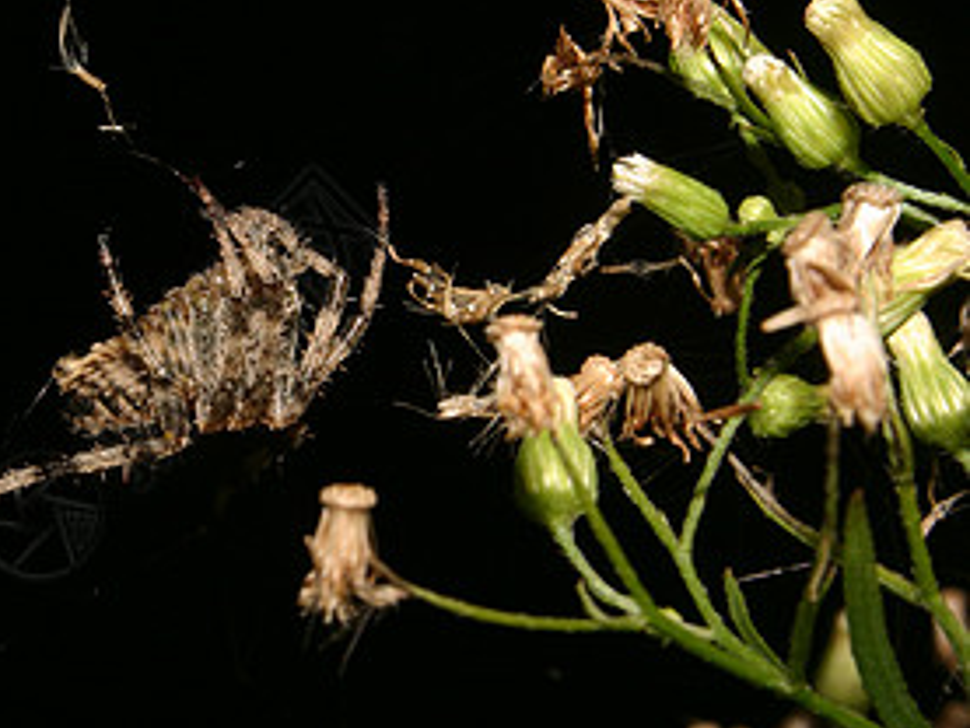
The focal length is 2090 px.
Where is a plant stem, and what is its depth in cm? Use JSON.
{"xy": [513, 617], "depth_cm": 10.0}
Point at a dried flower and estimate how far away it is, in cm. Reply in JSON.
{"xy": [835, 320], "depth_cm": 9.2}
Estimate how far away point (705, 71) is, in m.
0.116
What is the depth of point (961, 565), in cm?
13.5
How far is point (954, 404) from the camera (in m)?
0.104
